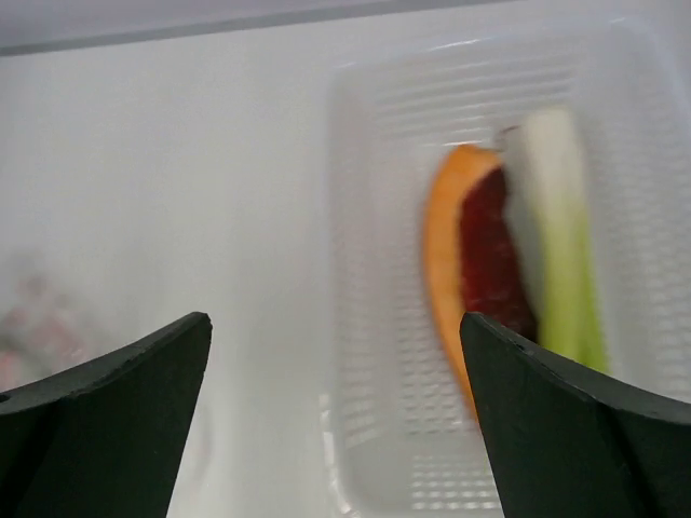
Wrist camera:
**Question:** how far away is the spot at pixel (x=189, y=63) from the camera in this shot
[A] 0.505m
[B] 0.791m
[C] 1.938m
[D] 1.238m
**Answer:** A

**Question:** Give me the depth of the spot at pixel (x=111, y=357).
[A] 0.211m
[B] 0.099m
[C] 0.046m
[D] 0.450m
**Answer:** B

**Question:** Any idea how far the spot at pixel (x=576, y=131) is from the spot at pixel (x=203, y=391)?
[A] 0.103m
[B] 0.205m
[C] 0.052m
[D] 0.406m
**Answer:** D

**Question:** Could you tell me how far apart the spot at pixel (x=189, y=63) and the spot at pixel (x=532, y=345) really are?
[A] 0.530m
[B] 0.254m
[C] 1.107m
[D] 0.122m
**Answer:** A

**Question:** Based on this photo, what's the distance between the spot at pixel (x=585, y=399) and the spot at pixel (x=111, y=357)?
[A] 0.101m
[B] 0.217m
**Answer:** A

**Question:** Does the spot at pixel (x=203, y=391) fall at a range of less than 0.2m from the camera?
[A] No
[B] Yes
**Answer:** A

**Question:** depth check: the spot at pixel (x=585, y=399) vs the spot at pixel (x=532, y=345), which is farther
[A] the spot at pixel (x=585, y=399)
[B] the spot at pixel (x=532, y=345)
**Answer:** B

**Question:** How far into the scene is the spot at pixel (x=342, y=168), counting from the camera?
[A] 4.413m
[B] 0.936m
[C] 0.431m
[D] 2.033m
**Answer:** C

